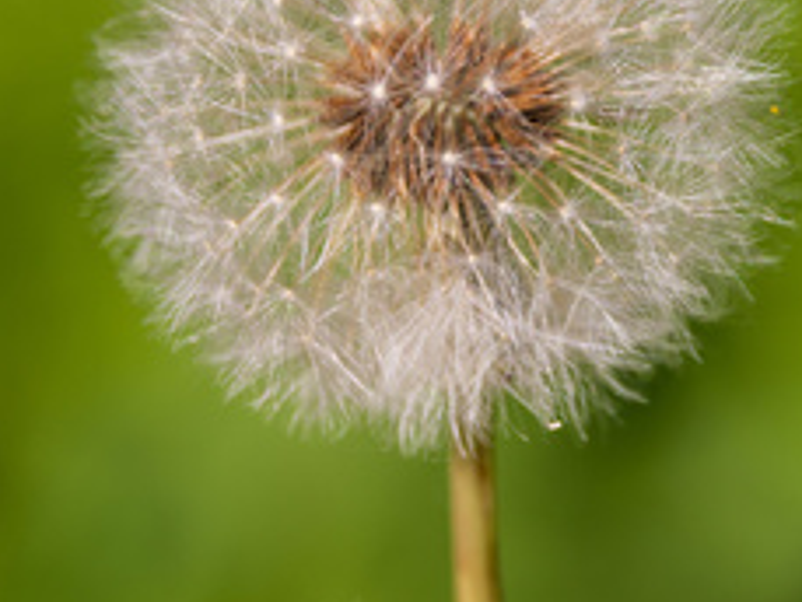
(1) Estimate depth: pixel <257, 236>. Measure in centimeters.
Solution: 20
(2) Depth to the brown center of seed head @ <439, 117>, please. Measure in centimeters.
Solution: 19
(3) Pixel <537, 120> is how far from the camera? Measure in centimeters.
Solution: 19
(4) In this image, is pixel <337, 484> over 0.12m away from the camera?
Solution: Yes.
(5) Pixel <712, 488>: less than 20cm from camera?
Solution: No.
